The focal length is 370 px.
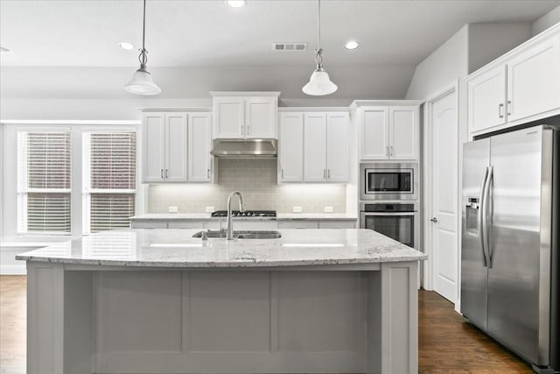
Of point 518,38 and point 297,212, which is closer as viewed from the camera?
point 518,38

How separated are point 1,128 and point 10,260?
193 cm

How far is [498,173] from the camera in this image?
2840 mm

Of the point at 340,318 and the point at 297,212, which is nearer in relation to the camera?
the point at 340,318

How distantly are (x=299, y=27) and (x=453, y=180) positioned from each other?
7.59 feet

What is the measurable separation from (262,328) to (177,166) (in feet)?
9.82

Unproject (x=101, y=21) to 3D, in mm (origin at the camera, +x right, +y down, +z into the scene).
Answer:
(-1741, -1609, 3559)

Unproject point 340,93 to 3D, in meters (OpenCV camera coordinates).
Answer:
(0.85, -1.31, 5.12)

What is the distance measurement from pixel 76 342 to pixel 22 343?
46.7 inches

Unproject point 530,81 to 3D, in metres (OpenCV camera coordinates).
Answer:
(1.88, -0.79, 2.74)

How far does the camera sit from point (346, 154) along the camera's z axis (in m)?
4.85

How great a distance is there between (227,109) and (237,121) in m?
0.20

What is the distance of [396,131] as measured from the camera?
457 centimetres

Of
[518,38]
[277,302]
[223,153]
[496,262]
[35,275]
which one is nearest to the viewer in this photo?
[35,275]

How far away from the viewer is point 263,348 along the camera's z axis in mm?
2418

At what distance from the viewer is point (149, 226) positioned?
460 centimetres

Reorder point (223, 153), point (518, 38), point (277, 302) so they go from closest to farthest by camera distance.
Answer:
point (277, 302) < point (518, 38) < point (223, 153)

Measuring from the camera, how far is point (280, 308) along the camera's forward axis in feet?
7.89

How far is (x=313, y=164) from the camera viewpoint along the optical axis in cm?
485

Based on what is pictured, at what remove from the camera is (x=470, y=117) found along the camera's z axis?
11.8 feet

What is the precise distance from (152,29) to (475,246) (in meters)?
3.71

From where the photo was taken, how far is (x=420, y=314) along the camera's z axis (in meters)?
3.65

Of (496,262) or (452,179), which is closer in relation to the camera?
(496,262)
